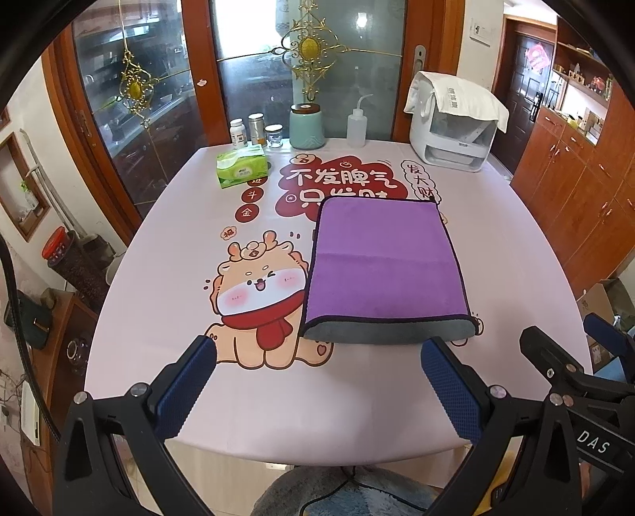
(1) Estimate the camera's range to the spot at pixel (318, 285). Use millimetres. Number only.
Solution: 410
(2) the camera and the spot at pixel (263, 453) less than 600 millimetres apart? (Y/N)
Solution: Y
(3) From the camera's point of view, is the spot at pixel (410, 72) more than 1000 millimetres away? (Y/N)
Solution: N
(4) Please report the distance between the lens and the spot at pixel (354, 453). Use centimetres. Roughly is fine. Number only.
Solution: 26
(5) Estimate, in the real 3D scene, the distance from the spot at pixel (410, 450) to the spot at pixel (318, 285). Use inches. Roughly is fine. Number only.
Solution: 12
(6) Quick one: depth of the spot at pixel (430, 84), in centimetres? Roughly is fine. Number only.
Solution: 47
